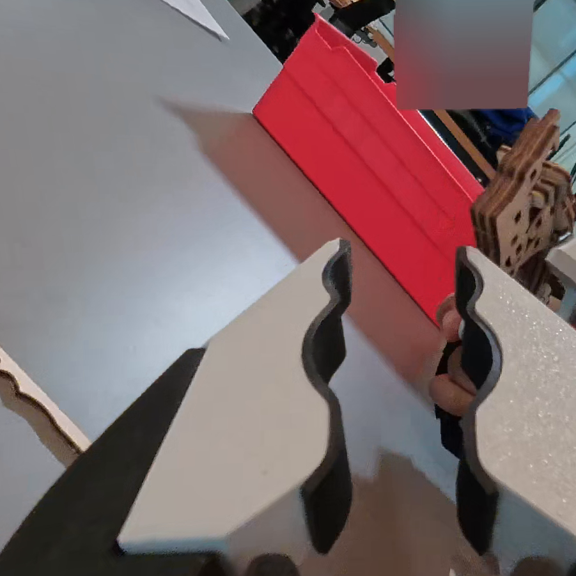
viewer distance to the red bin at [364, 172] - 17.9 in
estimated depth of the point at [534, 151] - 5.3 in
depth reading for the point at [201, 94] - 17.2 in
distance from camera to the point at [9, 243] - 8.2 in
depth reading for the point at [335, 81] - 17.4 in
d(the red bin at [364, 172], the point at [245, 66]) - 8.6 in
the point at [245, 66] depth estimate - 23.1 in
